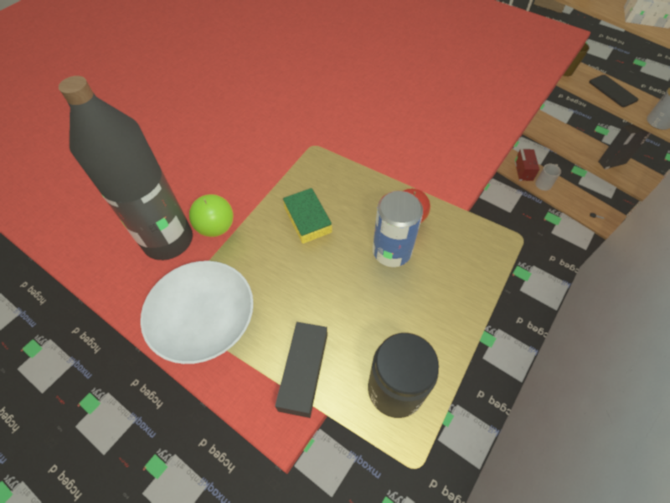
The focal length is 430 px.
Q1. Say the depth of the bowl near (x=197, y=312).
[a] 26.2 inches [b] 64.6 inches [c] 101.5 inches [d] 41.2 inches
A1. a

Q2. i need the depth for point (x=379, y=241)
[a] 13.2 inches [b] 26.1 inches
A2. b

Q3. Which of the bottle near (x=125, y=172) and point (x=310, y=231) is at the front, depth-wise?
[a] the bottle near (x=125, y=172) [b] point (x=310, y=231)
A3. a

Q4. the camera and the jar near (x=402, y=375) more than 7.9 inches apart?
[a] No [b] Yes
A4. b

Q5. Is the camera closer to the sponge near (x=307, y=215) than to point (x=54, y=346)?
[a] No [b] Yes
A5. b

